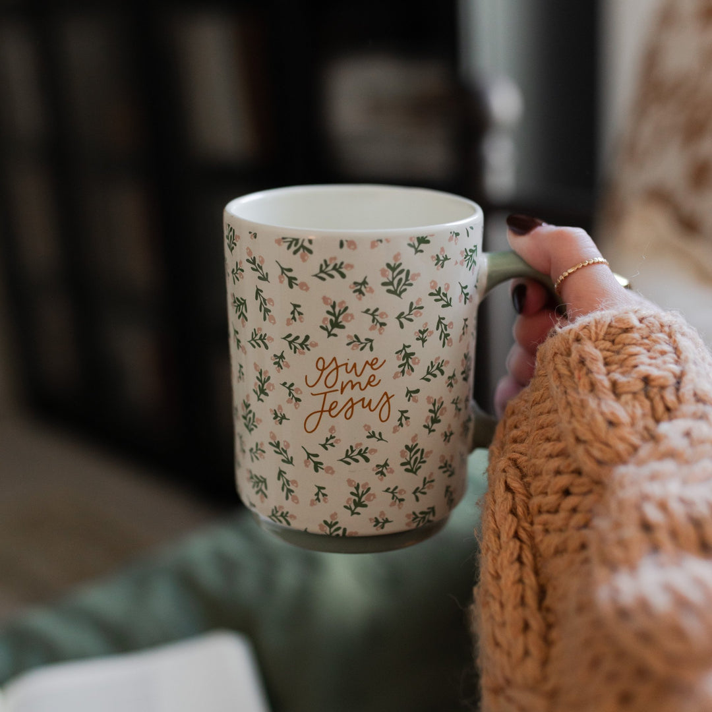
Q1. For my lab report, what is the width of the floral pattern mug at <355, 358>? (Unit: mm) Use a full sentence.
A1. The breadth of the floral pattern mug at <355, 358> is about 78 mm.

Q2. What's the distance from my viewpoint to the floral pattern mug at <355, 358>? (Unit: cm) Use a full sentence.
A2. The range from the camera to the floral pattern mug at <355, 358> is 34.5 cm.

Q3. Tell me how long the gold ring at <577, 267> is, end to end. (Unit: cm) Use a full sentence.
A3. At its longest, the gold ring at <577, 267> measures roughly 1.8 cm.

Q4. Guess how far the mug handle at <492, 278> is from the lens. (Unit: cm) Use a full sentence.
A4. The camera sees the mug handle at <492, 278> at a depth of 37.1 cm.

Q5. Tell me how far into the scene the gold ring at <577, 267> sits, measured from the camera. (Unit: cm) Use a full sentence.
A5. The distance between the lens and the gold ring at <577, 267> is 36.0 cm.

